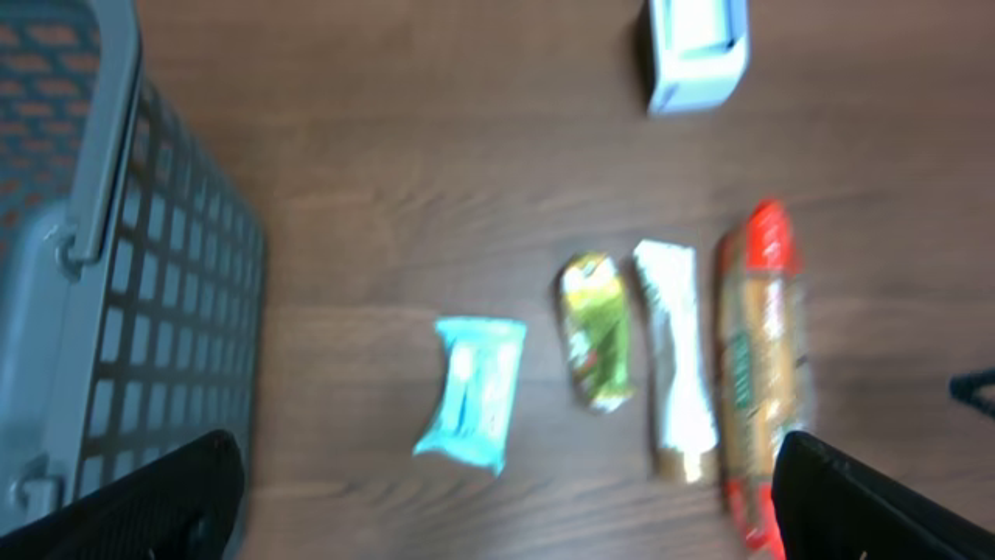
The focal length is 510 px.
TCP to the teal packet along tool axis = 27 cm
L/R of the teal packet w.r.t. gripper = left
